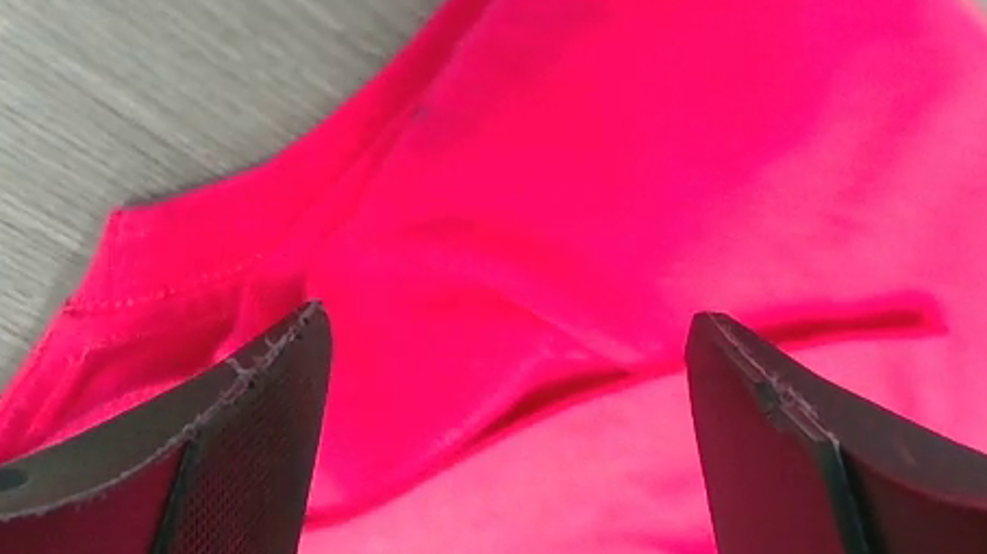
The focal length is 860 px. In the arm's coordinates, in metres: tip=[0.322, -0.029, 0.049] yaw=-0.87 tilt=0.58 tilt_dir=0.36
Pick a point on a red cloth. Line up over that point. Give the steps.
Red cloth: pixel (707, 177)
Where the gripper would land: (485, 265)
Offset right in the image ≈ 0.049 m
Offset up in the image ≈ 0.015 m
Image right, in the arm's axes = (cos(yaw), sin(yaw)) = (cos(-0.87), sin(-0.87)) = (0.645, -0.764)
Image up, in the arm's axes = (-sin(yaw), cos(yaw)) = (0.764, 0.645)
Move = offset right × image right + offset up × image up = 0.049 × (0.645, -0.764) + 0.015 × (0.764, 0.645) = (0.043, -0.028) m
Goal = tip + move = (0.322, -0.029) + (0.043, -0.028) = (0.365, -0.057) m
Length of the move = √(0.043² + (-0.028)²) = 0.051 m
Lined up before moving (within 0.02 m)? 0.051 ≥ 0.02, so no
